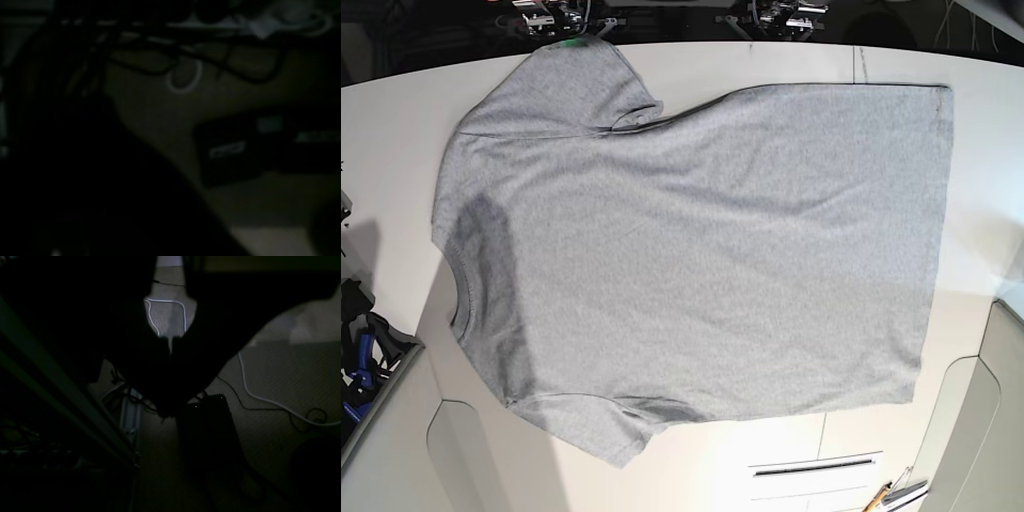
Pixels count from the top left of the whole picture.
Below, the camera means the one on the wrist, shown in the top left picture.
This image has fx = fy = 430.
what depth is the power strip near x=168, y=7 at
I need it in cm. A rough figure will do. about 68 centimetres
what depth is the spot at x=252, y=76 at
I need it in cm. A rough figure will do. about 83 centimetres
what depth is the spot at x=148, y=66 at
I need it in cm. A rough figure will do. about 78 centimetres
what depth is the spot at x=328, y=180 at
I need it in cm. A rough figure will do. about 97 centimetres
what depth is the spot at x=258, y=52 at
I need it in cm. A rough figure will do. about 81 centimetres
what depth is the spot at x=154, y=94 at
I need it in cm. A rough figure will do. about 80 centimetres
